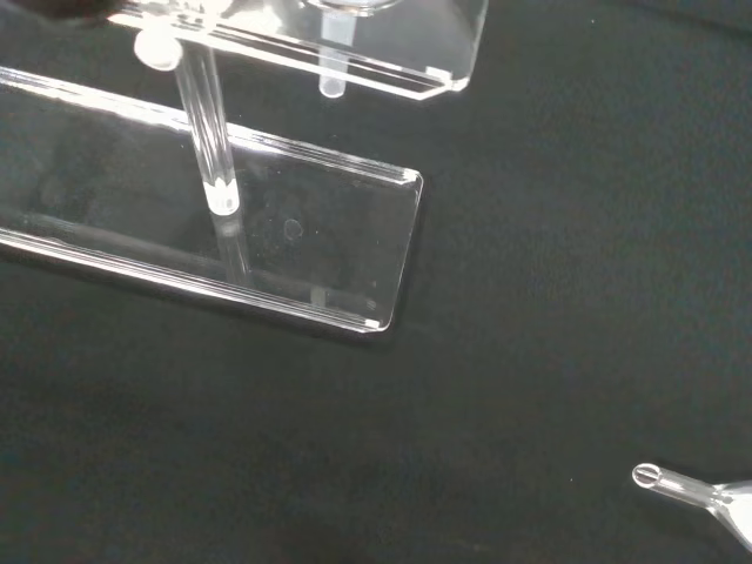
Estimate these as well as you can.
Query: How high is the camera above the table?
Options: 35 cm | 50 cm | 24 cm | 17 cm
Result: 35 cm
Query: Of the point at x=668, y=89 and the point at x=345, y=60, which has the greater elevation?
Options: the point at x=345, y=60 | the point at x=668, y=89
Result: the point at x=345, y=60
